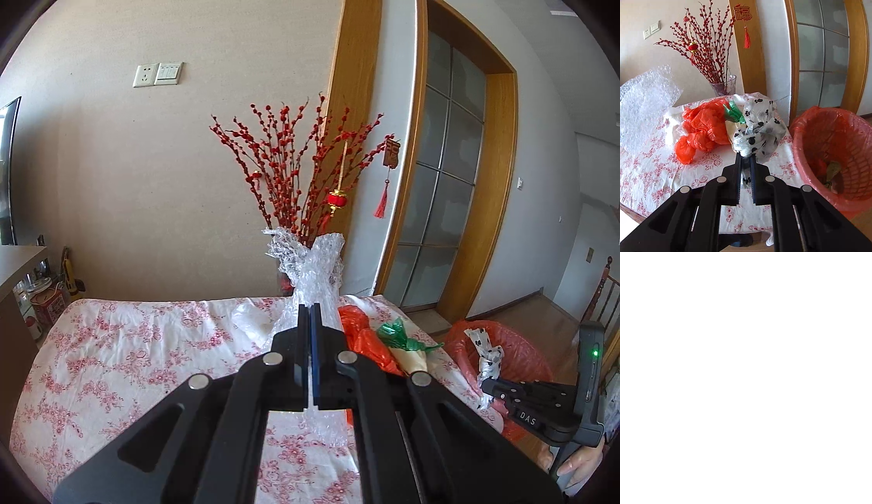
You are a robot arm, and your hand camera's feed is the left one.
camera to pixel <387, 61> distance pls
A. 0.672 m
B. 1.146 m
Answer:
A. 0.672 m
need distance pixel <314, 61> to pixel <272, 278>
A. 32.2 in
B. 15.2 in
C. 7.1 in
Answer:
A. 32.2 in
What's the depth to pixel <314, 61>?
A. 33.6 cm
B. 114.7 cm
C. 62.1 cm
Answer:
C. 62.1 cm
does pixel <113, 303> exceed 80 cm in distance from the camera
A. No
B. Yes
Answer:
A. No
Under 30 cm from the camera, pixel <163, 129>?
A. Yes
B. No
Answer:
B. No
